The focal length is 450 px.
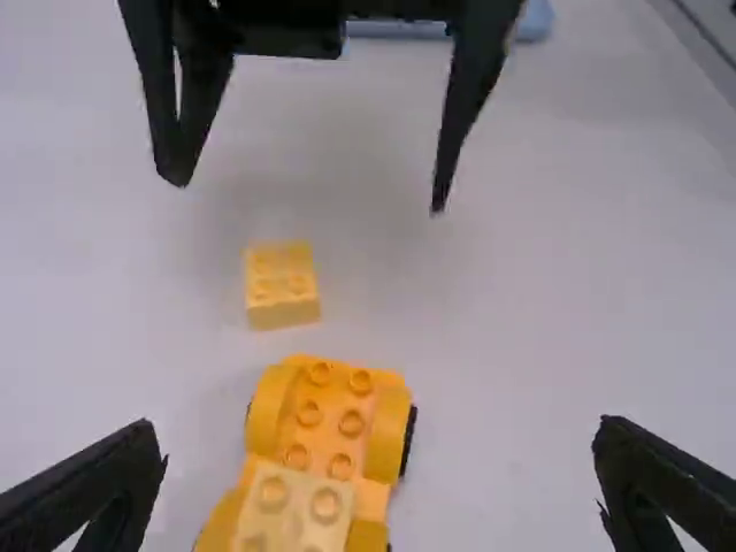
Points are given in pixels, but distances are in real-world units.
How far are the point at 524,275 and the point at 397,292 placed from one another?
0.07m

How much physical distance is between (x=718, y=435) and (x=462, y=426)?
10.9 centimetres

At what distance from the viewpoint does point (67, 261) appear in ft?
0.79

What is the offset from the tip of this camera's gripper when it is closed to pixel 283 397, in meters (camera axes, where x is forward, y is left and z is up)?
(0.067, 0.035, -0.008)

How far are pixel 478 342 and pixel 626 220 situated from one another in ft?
0.44

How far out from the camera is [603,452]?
93 millimetres

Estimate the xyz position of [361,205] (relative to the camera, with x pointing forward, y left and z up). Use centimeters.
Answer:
(27.2, 1.0, 4.5)

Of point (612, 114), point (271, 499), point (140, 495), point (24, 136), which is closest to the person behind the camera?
point (140, 495)

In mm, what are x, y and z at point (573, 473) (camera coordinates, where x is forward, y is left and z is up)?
(178, -78, -77)

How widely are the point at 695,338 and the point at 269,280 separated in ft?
0.68

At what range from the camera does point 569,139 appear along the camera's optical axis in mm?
321

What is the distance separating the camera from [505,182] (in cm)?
28.9

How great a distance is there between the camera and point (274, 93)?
34.8cm

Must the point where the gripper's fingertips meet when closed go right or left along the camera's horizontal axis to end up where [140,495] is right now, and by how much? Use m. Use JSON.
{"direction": "left", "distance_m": 0.047}

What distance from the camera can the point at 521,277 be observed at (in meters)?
0.24

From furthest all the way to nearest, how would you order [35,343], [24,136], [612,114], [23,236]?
[612,114]
[24,136]
[23,236]
[35,343]

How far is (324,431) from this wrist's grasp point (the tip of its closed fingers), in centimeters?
7.1

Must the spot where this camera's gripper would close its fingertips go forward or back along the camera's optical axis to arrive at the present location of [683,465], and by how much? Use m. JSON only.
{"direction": "back", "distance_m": 0.025}

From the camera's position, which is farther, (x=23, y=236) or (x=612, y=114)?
(x=612, y=114)

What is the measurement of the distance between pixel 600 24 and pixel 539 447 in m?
0.44

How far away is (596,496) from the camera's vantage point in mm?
173

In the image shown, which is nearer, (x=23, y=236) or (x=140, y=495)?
(x=140, y=495)

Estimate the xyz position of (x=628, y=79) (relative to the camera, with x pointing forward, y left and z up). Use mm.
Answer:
(376, -212, 170)

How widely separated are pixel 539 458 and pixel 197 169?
0.26 meters

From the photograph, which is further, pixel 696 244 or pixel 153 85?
pixel 696 244

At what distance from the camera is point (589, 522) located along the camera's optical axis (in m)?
0.17

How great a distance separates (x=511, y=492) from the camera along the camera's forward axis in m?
0.17
